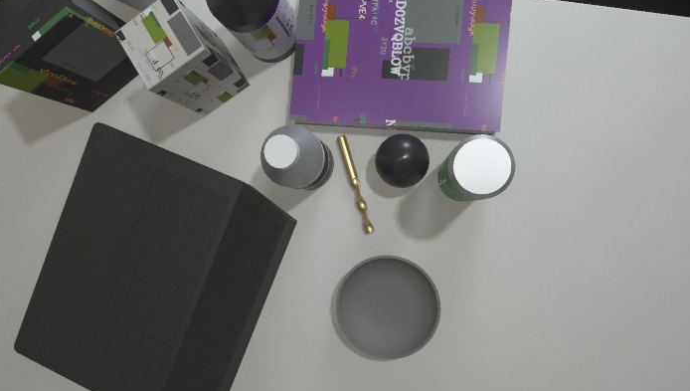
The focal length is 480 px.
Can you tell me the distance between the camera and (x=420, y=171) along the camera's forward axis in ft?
1.606

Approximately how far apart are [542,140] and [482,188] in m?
0.166

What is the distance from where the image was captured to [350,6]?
0.521 meters

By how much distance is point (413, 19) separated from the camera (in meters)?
0.512

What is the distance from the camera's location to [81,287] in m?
0.569

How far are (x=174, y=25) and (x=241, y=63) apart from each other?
131 mm

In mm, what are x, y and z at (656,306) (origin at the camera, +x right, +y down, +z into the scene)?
(317, 114, 502)

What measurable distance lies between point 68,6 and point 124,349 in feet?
1.242

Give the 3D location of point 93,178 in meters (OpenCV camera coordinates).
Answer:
(-0.305, -0.021, 0.570)

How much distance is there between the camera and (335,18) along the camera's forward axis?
523mm

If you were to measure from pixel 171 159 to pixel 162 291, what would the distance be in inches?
6.12

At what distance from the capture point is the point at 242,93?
56.3 cm

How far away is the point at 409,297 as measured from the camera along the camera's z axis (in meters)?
0.529

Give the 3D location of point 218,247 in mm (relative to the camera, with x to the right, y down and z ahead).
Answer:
(-147, 60, 549)

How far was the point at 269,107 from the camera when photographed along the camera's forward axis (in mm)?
558

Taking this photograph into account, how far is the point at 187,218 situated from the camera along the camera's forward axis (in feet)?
1.815
